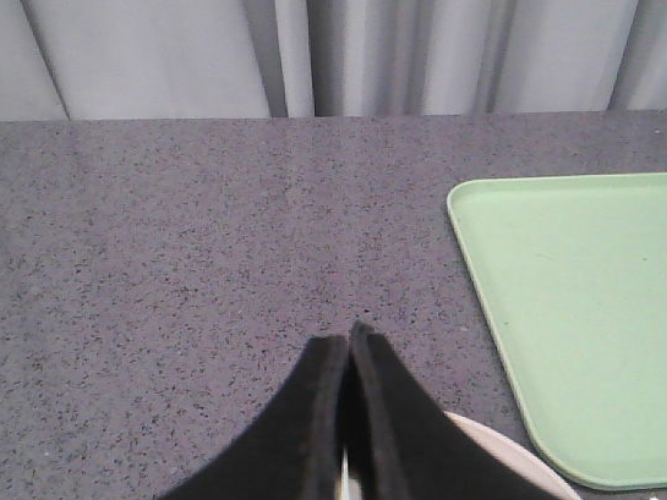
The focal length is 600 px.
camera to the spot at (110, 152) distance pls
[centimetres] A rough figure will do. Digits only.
54
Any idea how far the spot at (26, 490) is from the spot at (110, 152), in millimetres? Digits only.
320
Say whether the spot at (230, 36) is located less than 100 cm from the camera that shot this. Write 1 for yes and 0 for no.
1
